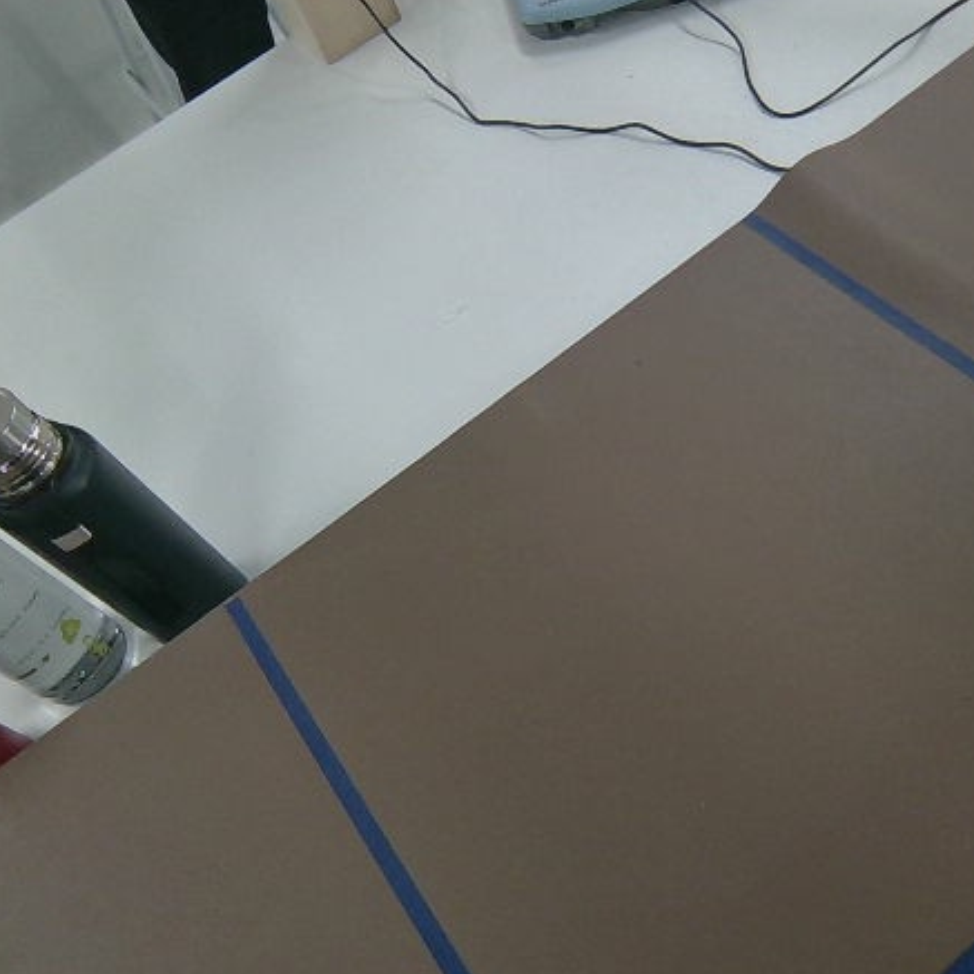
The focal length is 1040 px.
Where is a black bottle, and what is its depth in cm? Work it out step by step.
Pixel: (52, 484)
Endpoints: (50, 560), (121, 463)
Span in the image = sqrt((121 - 50)^2 + (560 - 463)^2) = 120 px
Real span: about 6.7 cm
Distance = focal length * real span / span in the image = 1040 * 6.7 / 120 = 58.1 cm
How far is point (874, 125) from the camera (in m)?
0.688
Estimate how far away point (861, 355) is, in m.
0.594
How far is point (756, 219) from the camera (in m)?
0.669
